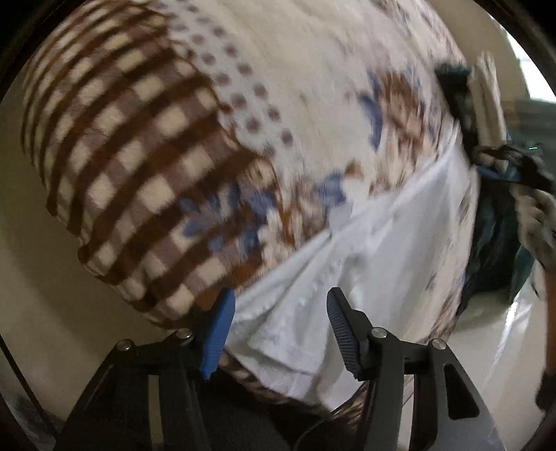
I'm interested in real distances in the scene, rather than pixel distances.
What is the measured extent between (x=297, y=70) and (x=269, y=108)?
0.048 m

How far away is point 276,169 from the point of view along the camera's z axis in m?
0.148

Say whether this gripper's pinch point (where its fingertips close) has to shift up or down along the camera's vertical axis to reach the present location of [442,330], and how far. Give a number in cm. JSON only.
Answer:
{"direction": "down", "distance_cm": 30.2}

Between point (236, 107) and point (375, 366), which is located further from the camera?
point (236, 107)

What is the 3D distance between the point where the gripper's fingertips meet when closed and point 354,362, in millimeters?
70

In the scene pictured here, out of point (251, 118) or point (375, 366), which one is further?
point (251, 118)

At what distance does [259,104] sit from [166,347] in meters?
0.154

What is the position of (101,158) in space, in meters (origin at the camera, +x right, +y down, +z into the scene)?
(-0.113, -0.048, 0.095)

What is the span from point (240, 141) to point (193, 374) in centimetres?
13.6

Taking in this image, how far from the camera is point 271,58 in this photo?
0.124 meters

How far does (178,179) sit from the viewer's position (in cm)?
12.1

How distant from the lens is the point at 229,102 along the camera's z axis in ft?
0.412

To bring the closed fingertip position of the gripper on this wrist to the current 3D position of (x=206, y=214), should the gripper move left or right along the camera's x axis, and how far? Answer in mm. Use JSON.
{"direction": "left", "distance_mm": 46}

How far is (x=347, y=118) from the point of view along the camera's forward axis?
16.5cm

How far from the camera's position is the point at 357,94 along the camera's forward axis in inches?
6.69

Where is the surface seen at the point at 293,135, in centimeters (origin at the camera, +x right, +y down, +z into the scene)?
(1.1, -7.2, 14.6)

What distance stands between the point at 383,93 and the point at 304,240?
205 mm

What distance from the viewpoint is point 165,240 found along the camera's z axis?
123 millimetres

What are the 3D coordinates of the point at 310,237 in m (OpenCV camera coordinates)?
(0.025, 0.003, 0.170)

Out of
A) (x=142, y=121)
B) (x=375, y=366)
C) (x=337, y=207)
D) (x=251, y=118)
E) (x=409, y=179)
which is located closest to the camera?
(x=375, y=366)

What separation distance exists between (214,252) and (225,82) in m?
0.121

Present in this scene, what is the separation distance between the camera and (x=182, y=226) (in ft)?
0.417

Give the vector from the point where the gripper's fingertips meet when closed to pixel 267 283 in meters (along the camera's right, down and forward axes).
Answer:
(-0.008, 0.004, 0.029)

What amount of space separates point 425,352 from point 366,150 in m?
0.179

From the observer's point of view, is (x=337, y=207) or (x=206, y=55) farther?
(x=337, y=207)

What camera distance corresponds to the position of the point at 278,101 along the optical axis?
135mm

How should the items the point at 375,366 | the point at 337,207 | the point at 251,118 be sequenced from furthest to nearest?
the point at 337,207, the point at 251,118, the point at 375,366
